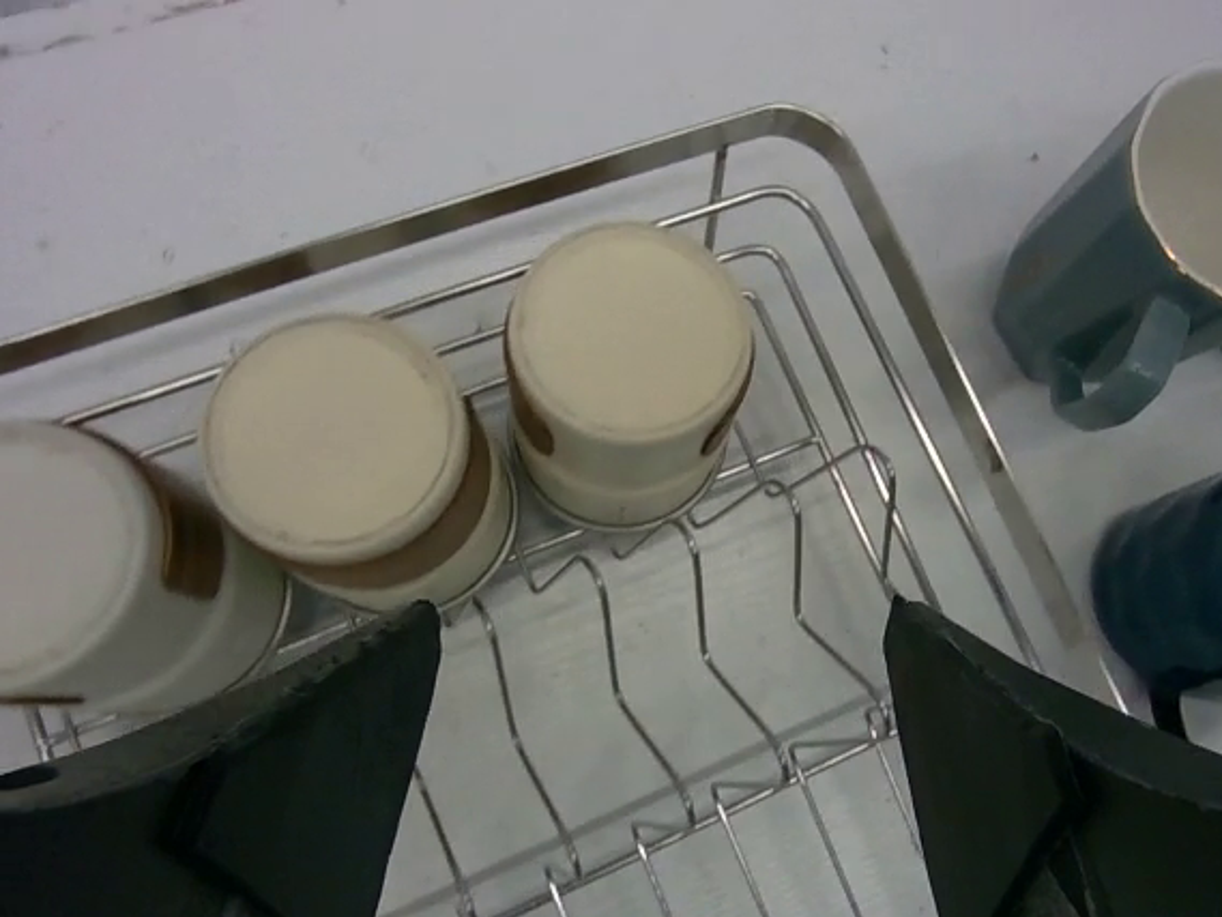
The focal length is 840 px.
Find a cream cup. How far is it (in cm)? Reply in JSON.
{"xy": [351, 462], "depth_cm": 20.1}
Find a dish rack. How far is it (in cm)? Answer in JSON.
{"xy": [660, 696], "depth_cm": 31.1}
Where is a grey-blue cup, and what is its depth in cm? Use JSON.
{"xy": [1218, 213], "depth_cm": 27.7}
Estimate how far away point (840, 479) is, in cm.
33.3
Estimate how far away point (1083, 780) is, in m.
0.08
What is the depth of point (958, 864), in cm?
11.1
